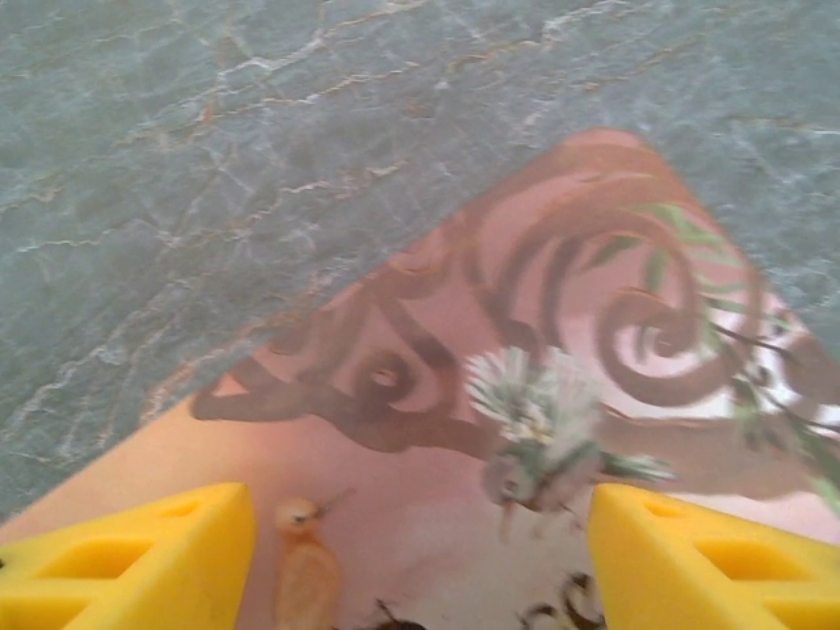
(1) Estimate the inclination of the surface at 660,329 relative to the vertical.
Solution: About 89°.
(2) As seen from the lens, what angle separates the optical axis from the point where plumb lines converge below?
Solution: About 9°.
